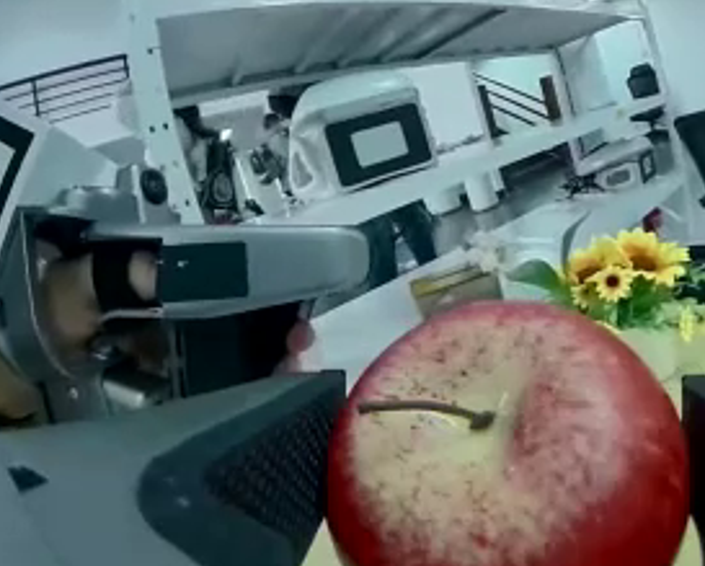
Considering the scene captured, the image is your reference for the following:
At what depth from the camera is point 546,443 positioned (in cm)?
6.5

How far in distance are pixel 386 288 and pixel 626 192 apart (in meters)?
1.12

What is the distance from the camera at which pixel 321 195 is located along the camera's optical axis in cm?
88.8

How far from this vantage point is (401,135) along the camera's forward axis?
85.4 cm

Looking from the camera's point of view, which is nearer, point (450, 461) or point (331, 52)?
point (450, 461)

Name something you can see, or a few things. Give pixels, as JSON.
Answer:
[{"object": "apple", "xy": [507, 474]}]

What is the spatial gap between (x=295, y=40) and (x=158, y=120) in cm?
51.2

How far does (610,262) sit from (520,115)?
223.32 inches

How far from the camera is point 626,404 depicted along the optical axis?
6.2 cm

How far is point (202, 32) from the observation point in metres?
0.69

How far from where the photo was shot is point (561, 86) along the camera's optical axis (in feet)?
5.76

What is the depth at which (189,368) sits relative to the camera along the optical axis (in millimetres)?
181

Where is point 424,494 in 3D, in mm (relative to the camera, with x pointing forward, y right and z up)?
(72, 11, -40)

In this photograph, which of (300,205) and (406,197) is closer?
(406,197)

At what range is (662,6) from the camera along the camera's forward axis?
310.4 centimetres

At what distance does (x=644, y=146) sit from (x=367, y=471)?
1949mm

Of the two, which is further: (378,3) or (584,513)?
(378,3)

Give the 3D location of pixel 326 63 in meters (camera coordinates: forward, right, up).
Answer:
(1.228, -0.127, 0.725)
